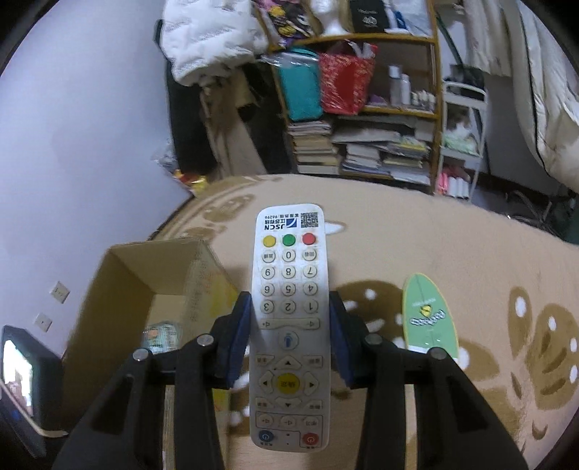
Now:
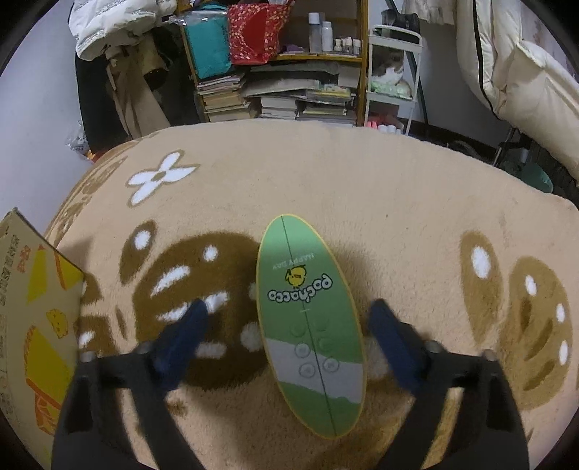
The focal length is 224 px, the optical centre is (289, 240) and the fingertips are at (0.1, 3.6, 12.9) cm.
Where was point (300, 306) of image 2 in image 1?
[428, 327]
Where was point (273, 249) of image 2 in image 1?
[412, 294]
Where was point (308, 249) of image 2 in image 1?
[432, 295]
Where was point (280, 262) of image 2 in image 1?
[417, 302]
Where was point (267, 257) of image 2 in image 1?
[409, 299]
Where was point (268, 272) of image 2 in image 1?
[410, 308]
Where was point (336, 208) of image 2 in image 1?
[441, 268]
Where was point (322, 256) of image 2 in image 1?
[439, 300]
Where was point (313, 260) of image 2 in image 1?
[435, 302]
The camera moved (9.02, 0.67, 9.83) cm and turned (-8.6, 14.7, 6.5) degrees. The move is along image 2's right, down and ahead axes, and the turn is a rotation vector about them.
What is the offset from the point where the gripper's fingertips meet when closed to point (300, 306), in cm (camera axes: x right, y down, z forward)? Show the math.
Same point in image 1: (428, 327)
Lens distortion: too large to triangulate
Depth ~ 12.3 cm
Right of the camera = (x - centre x) * depth / focal length = (300 - 289) * 12.3 / 224 = 0.6 cm
Down from the camera = (y - centre y) * depth / focal length = (306 - 240) * 12.3 / 224 = 3.6 cm
From the fingertips = (right, down, depth) - fingertips = (0.6, 3.6, 12.3) - (0.1, 3.6, 12.9) = (0.5, 0.0, -0.6) cm
Between the fingers? yes
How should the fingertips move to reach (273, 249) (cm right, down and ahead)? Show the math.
Same point in image 1: (412, 294)
Lens distortion: too large to triangulate
Depth ~ 14.7 cm
Right of the camera = (x - centre x) * depth / focal length = (273 - 289) * 14.7 / 224 = -1.1 cm
Down from the camera = (y - centre y) * depth / focal length = (249 - 240) * 14.7 / 224 = 0.6 cm
From the fingertips = (right, down, depth) - fingertips = (-1.1, 0.6, 14.7) - (0.1, 3.6, 12.9) = (-1.2, -3.0, 1.8) cm
Between the fingers? no
